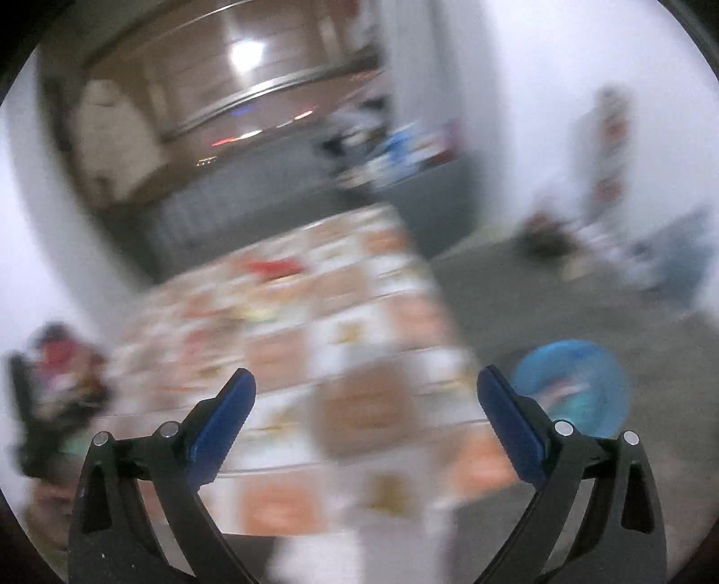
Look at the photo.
Give me the range from the camera to the bin @ (580, 386). No need to be exact.
467 mm
Give me the range from the camera to pixel (200, 188). No need to be exact.
1958 mm
Give me the range from the camera to pixel (478, 300). No need to be exact.
955 mm
Give me the range from the camera to pixel (363, 165). No need to be exact.
990 mm
Give me the range from the camera to pixel (332, 330). No need to be exact.
359 mm
Give me the range from the camera to pixel (289, 91). No need to be exact.
1738 mm
